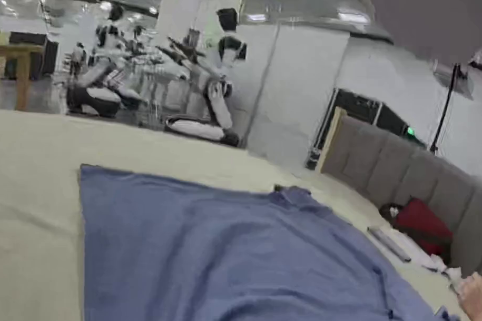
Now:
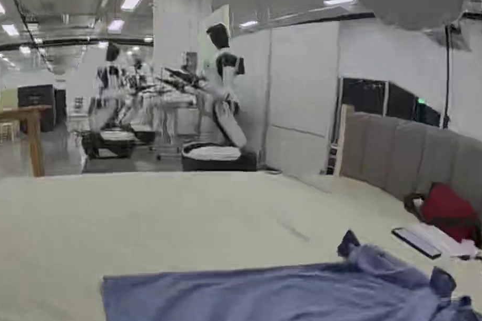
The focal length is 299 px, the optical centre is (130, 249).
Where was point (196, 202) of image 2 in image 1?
[181, 158]
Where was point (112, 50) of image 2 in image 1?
[116, 11]
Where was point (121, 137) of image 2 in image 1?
[107, 97]
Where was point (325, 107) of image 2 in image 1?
[316, 112]
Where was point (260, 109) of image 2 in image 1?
[251, 98]
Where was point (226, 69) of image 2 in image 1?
[228, 51]
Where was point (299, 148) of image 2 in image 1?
[282, 145]
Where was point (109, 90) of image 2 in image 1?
[105, 49]
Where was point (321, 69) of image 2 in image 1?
[319, 75]
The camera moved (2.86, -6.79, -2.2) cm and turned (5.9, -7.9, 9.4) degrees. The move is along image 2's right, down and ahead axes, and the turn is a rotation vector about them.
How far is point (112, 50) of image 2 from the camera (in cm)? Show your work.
Match in image 1: (116, 11)
Lens distortion: too large to triangulate
Depth by eye ~ 334.7 cm
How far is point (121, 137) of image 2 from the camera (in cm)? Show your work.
Match in image 1: (107, 97)
Lens distortion: too large to triangulate
Depth by eye ~ 372.1 cm
